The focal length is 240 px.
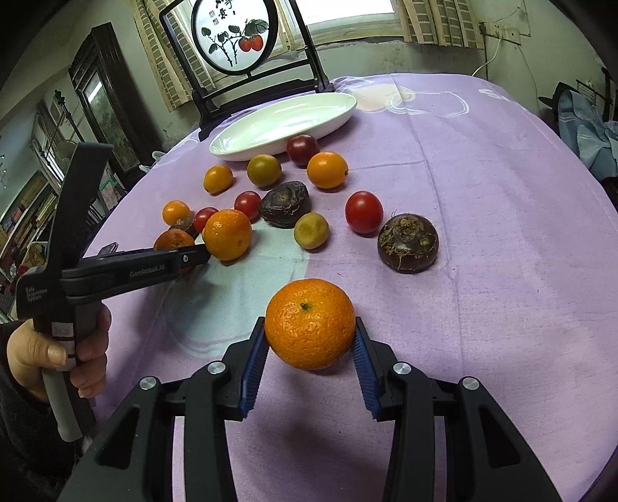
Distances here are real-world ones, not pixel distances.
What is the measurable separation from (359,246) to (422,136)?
0.634 ft

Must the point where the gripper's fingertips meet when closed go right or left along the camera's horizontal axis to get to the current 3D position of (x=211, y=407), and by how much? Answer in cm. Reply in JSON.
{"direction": "left", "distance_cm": 2.9}

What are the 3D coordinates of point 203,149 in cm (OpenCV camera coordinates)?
(-23.6, -25.1, 44.5)

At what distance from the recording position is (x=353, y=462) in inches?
3.39

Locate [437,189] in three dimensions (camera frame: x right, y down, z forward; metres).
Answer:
(0.114, -0.066, 0.184)

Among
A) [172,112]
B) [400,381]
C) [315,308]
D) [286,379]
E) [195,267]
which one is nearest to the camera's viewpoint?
[400,381]

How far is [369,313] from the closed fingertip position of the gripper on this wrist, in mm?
35

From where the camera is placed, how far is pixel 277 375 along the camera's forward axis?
0.129 metres

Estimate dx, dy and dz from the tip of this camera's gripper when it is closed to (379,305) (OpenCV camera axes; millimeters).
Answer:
(41, -11, 8)

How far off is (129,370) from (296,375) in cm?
16.7

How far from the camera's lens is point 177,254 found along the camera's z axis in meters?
0.142

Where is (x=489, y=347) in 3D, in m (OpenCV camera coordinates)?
(0.100, 0.047, 0.099)

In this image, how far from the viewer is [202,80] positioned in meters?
0.884

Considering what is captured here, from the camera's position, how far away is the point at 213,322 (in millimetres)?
166

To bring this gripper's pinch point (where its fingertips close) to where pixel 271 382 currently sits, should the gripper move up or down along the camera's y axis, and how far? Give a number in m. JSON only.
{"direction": "down", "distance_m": 0.034}

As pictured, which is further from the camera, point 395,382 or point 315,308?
point 315,308

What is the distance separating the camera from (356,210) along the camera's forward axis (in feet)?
0.535

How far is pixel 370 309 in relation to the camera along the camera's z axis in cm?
13.7

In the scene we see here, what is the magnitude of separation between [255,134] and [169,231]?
289 millimetres

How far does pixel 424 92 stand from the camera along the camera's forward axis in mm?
326

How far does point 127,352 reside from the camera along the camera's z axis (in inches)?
6.72

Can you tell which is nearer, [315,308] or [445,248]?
[315,308]

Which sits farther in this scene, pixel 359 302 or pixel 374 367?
pixel 359 302

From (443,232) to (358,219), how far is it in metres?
0.066

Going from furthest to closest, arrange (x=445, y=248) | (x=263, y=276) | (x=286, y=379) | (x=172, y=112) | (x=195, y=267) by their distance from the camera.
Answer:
(x=172, y=112) > (x=195, y=267) > (x=263, y=276) > (x=445, y=248) > (x=286, y=379)

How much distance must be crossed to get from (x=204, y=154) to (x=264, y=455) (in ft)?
1.640

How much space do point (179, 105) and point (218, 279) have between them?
4.068 ft
